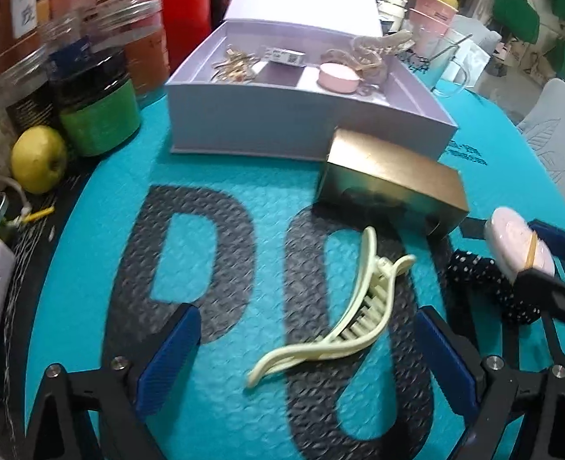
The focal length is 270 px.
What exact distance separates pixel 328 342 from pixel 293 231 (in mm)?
72

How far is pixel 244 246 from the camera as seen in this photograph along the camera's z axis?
15.1cm

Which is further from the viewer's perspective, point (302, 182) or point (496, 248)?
point (302, 182)

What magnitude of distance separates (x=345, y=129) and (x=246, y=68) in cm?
14.9

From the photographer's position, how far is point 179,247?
0.14 meters

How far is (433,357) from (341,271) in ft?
0.25

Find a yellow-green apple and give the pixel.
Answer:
[39, 160]

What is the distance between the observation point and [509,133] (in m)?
0.33

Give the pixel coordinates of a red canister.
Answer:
(180, 1)

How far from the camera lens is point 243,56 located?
220mm

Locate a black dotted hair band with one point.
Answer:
[492,284]

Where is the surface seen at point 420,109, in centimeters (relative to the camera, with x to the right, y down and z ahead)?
(13.4, -12.1, 21.9)

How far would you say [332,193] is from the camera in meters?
0.17

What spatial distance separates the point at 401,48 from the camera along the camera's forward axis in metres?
0.25

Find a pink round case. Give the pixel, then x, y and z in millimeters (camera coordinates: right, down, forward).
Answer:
[338, 77], at (59, -169, 257)

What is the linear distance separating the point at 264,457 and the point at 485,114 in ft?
1.85

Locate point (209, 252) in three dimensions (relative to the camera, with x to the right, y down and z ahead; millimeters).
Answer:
(-41, 12, 146)

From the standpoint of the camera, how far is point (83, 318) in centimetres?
11.2

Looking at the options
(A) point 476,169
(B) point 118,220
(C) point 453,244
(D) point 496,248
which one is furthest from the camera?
(A) point 476,169

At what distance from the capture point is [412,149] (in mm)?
186

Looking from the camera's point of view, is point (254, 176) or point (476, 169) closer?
point (254, 176)

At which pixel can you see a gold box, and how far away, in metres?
(392, 184), 0.144 metres

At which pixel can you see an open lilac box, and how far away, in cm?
[306, 110], 16.4 cm
